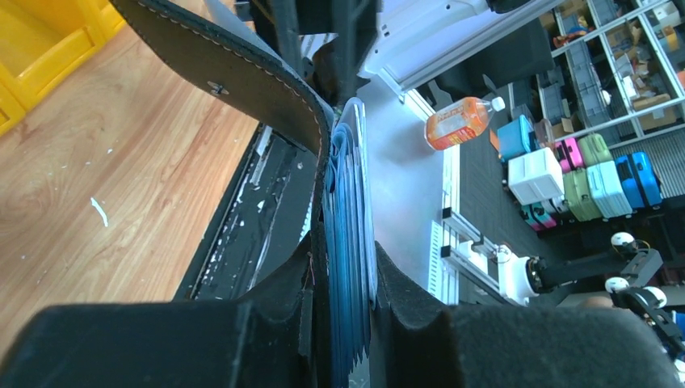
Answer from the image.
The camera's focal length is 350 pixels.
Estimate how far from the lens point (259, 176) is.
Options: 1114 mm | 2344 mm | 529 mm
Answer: 529 mm
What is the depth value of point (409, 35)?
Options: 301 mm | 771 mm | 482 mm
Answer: 482 mm
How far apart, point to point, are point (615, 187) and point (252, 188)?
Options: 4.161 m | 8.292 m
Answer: 4.161 m
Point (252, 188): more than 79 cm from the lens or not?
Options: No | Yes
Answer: No
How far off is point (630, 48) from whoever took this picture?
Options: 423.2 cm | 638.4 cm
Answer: 423.2 cm
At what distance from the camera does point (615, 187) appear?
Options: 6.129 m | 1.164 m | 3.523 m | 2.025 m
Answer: 3.523 m
